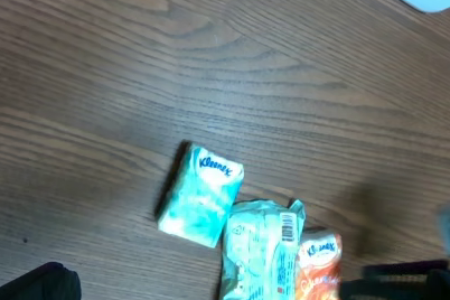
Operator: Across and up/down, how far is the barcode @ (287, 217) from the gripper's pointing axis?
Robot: 1.5 inches right and 4.9 inches down
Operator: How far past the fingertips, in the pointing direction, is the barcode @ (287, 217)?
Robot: approx. 7.9 inches
